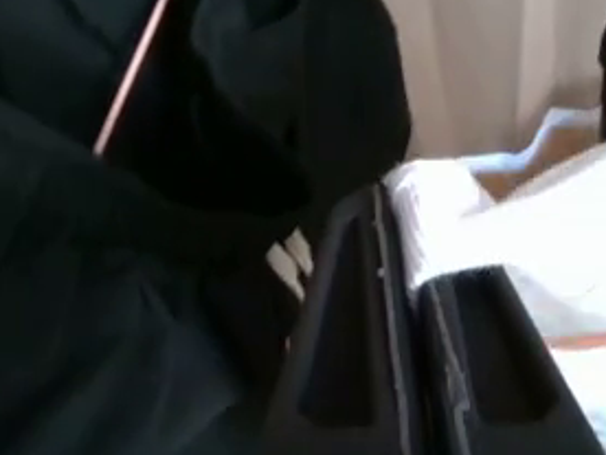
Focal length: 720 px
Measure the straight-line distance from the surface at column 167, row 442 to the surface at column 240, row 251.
about 9.2 centimetres
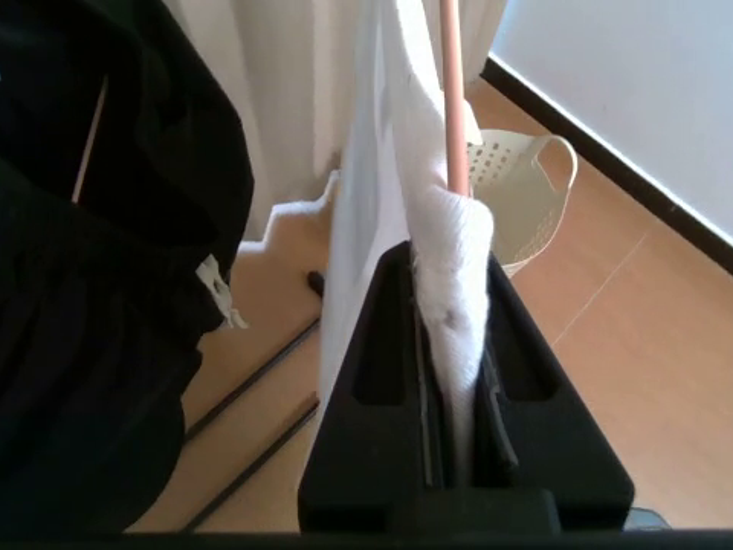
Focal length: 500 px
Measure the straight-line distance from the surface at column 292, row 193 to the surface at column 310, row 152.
about 18.1 centimetres
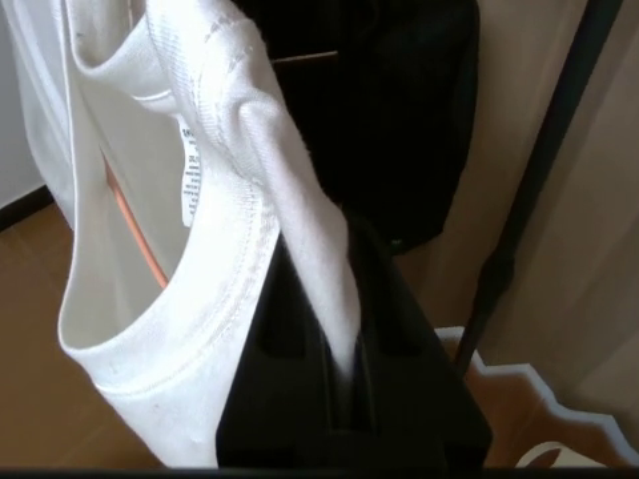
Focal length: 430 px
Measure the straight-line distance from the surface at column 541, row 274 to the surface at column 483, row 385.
about 45.2 centimetres
